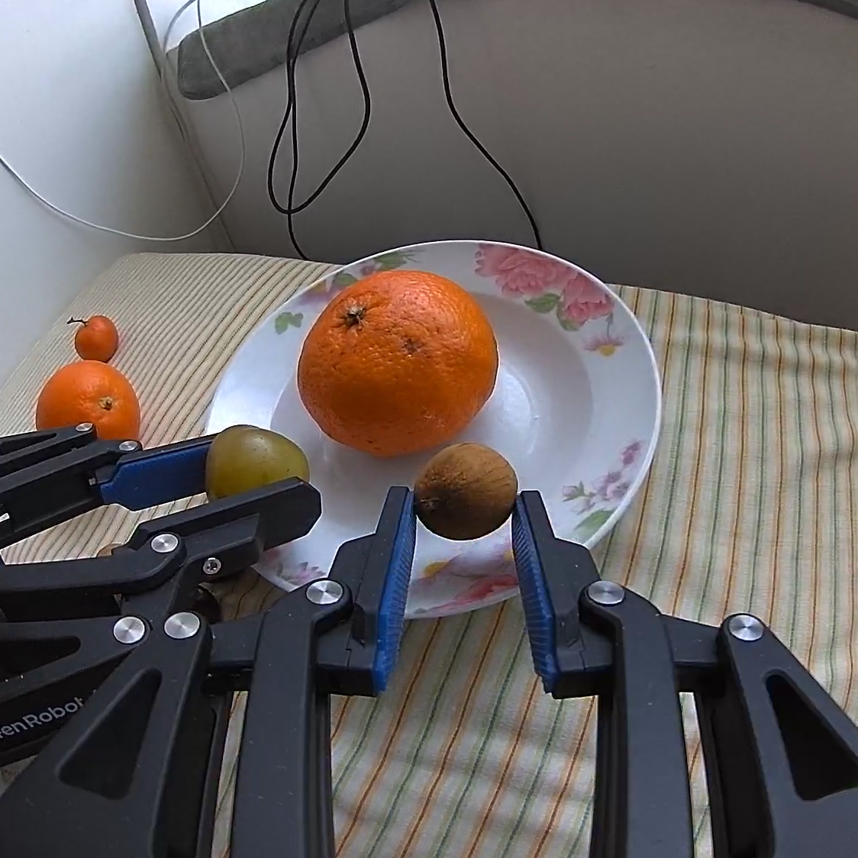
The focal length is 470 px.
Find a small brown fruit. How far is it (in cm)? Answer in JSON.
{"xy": [466, 491], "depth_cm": 11.2}
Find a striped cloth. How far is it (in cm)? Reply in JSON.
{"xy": [798, 437], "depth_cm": 16.0}
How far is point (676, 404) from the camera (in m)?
0.185
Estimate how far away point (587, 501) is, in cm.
13.7
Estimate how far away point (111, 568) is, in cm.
7.6
